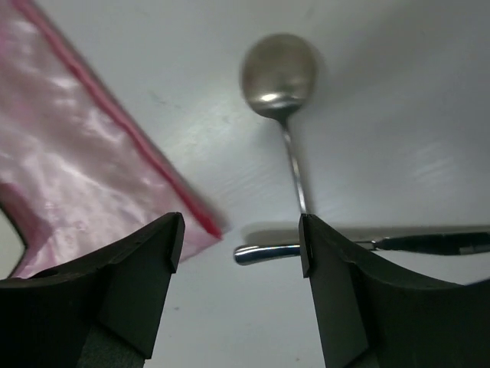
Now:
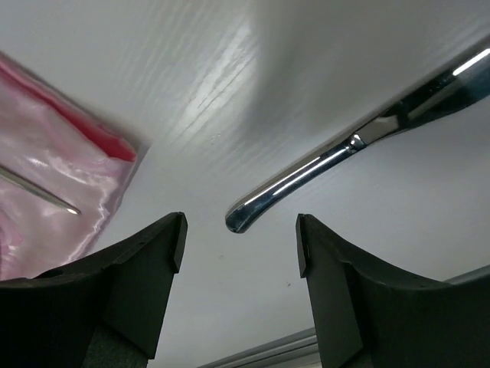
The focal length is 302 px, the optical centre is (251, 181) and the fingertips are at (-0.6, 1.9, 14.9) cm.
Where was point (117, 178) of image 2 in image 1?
[198, 247]
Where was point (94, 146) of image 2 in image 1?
[195, 220]
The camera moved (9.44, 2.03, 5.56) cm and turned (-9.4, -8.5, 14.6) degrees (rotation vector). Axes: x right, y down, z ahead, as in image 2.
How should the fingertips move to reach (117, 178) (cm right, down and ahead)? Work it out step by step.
In image 1: (198, 247)
Lens distortion: small
Without the rotation = (198, 247) rotated by (9.4, 8.5, -14.6) degrees = (255, 202)
Shift in x = 255 - 117 = 138 px
Pixels from centre = 255 - 251 = 4 px
Depth = (focal length × move right - pixels from centre × move ahead) / shift = (302 × 9.44 - 4 × 5.56) / 138 = (2850.88 - 22.24) / 138 = 2828.64 / 138 = 20.5 cm
Right of the camera = (x - centre x) × depth / focal length = (117 - 251) × 20.5 / 302 = -9.1 cm
Down from the camera = (y - centre y) × depth / focal length = (178 - 181) × 20.5 / 302 = -0.2 cm
From the fingertips = (right, down, depth) - fingertips = (-9.1, -0.2, 20.5) - (-0.6, 1.9, 14.9) = (-8.5, -2.1, 5.6) cm
If I closed now, would that point be between the fingertips? no
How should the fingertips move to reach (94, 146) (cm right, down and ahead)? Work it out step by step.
In image 1: (195, 220)
Lens distortion: small
Without the rotation = (195, 220) rotated by (9.4, 8.5, -14.6) degrees = (245, 177)
Shift in x = 245 - 94 = 151 px
Pixels from centre = 245 - 251 = -6 px
Depth = (focal length × move right - pixels from centre × move ahead) / shift = (302 × 9.44 - (-6) × 5.56) / 151 = (2850.88 - (-33.36)) / 151 = 2884.24 / 151 = 19.1 cm
Right of the camera ≈ -10.1 cm
Down from the camera ≈ -2.2 cm
From the fingertips = (right, down, depth) - fingertips = (-10.1, -2.2, 19.1) - (-0.6, 1.9, 14.9) = (-9.5, -4.1, 4.2) cm
If I closed now, would that point be between the fingertips? no
